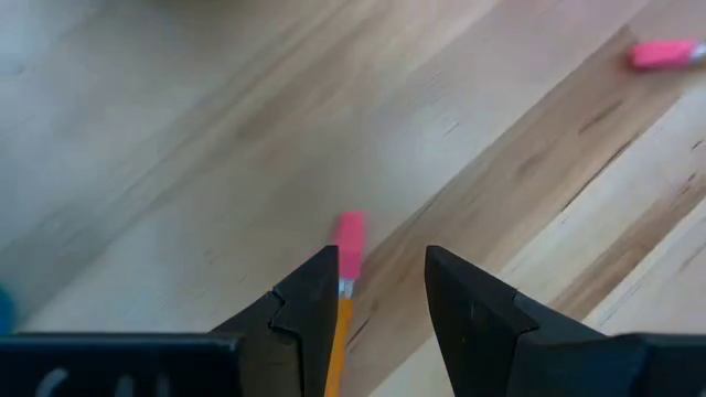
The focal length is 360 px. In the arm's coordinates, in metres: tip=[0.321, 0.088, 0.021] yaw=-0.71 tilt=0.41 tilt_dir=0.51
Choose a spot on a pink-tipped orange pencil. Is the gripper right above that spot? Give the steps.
Pink-tipped orange pencil: pixel (351, 229)
Where the gripper would land: (368, 252)
Error right in the picture ~ -0.006 m
Error up in the picture ~ 0.009 m
Picture right, in the arm's axes = (cos(yaw), sin(yaw)) = (cos(-0.71), sin(-0.71)) = (0.758, -0.652)
Picture up, in the arm's axes = (-sin(yaw), cos(yaw)) = (0.652, 0.758)
Move = error right * picture right + error up * picture up = -0.006 * (0.758, -0.652) + 0.009 * (0.652, 0.758) = (0.001, 0.011) m
Goal = tip + move = (0.321, 0.088) + (0.001, 0.011) = (0.322, 0.099) m
Length of the move = sqrt(0.001**2 + 0.011**2) = 0.011 m
Lined up (within 0.02 m)? 0.011 < 0.02, so yes
